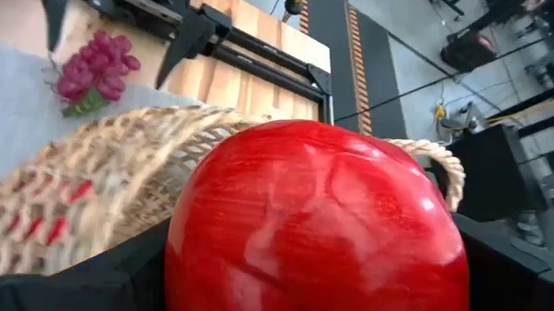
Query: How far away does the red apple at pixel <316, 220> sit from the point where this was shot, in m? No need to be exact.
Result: About 0.06 metres.
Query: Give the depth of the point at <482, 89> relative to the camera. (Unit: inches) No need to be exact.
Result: About 138 inches.
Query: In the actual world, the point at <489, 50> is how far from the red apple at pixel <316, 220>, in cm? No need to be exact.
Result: About 397 centimetres.
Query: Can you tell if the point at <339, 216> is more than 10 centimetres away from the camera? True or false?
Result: False.
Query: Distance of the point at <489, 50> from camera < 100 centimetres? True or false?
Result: False.
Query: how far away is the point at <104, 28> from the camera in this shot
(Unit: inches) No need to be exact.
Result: About 18 inches.
